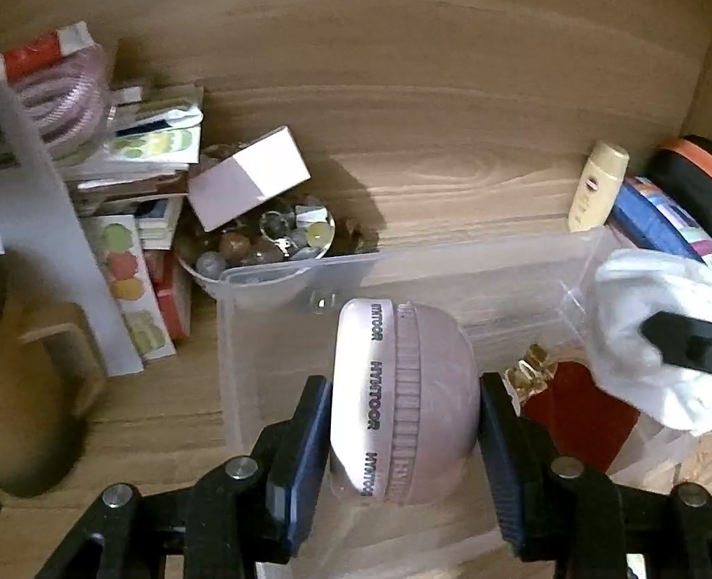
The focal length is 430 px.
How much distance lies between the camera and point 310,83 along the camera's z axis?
27.7 cm

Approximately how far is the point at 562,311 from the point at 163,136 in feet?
0.98

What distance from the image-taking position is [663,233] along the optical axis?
0.31m

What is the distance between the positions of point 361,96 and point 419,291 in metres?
0.15

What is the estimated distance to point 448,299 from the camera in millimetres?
275

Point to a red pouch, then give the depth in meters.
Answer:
[581, 420], 0.214 meters

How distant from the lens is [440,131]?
0.33m

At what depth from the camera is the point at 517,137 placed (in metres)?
0.35

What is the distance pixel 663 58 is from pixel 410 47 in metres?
0.28

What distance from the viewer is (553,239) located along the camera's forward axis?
0.852 ft

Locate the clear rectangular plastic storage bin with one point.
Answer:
(407, 274)

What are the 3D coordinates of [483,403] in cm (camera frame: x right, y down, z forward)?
(3.1, 2.9, 10.2)

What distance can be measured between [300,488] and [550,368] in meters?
0.20

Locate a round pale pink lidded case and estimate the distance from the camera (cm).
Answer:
(403, 406), 9.3 cm

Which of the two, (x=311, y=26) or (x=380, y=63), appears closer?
(x=311, y=26)

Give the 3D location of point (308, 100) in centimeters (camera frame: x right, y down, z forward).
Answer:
(-3.7, -13.4, 28.6)

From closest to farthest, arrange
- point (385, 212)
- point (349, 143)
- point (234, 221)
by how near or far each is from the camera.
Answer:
point (234, 221) < point (349, 143) < point (385, 212)

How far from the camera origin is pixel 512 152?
356 millimetres

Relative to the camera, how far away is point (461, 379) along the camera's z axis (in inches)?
3.86

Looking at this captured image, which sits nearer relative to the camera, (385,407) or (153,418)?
(385,407)
